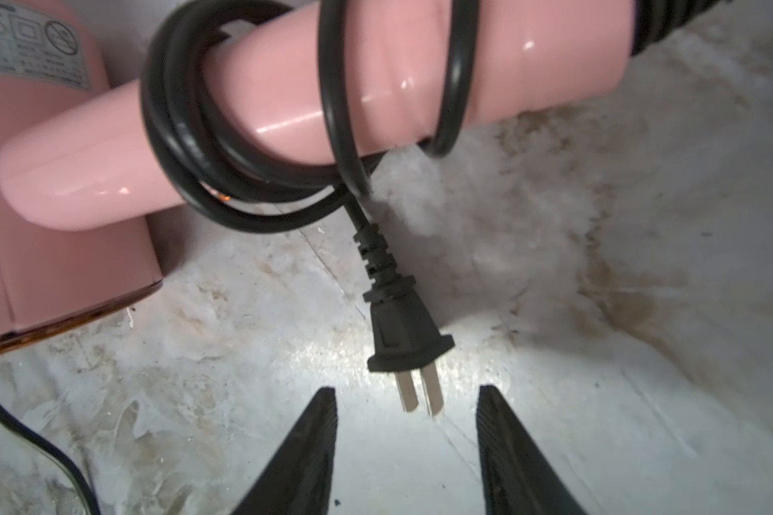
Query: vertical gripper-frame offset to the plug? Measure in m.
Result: Up by 0.012 meters
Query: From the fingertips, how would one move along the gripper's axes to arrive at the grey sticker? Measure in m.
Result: Left by 0.126 meters, then up by 0.085 meters, then forward by 0.059 meters
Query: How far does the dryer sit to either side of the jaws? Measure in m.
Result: Left by 0.106 meters
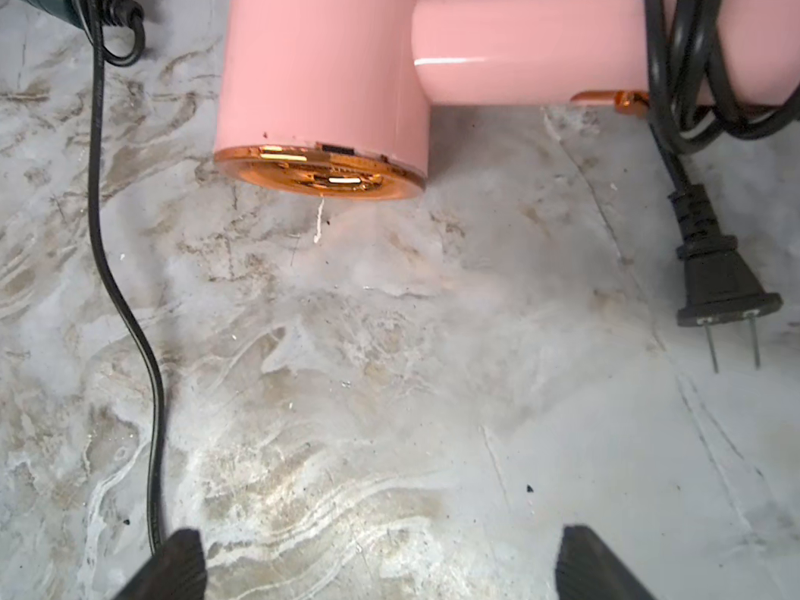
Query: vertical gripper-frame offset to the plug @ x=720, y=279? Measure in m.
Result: Up by 0.011 meters
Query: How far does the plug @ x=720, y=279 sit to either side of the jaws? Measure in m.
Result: Right by 0.106 meters
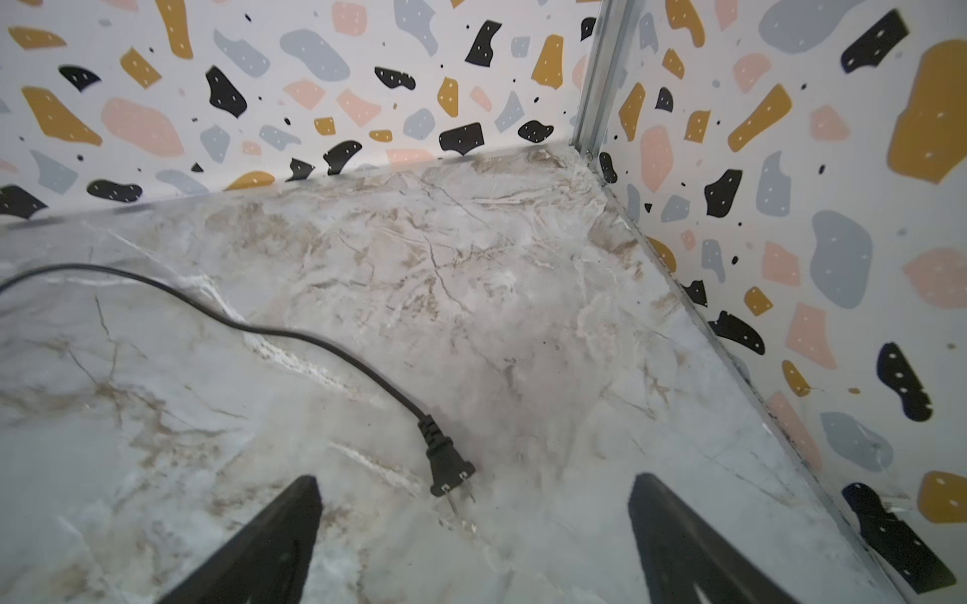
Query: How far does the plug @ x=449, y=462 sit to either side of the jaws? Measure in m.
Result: Left by 0.018 meters
